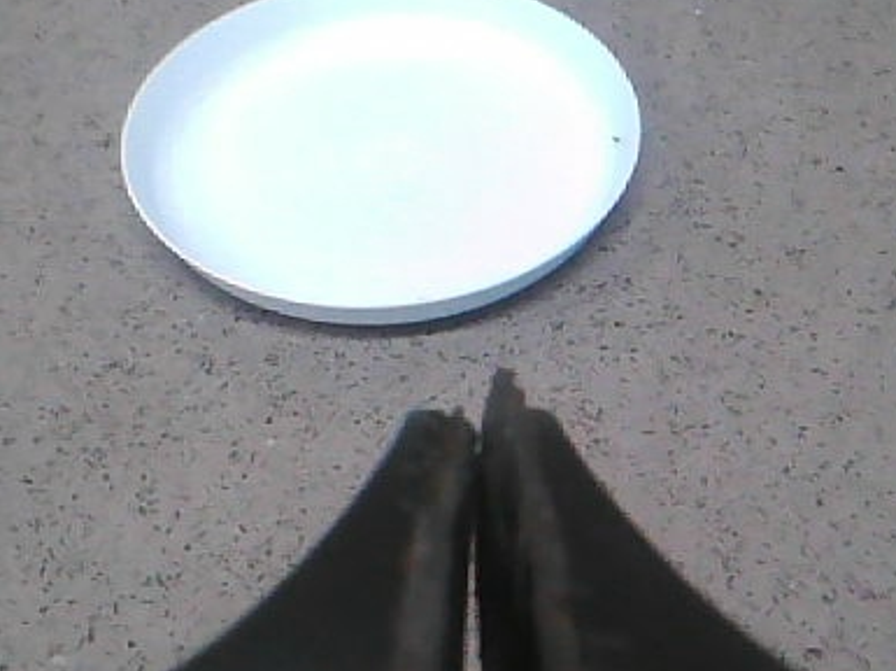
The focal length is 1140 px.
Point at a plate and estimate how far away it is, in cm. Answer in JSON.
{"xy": [366, 147], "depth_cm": 42.4}
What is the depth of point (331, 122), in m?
0.434
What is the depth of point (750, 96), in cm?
44.4
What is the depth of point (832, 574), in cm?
30.2
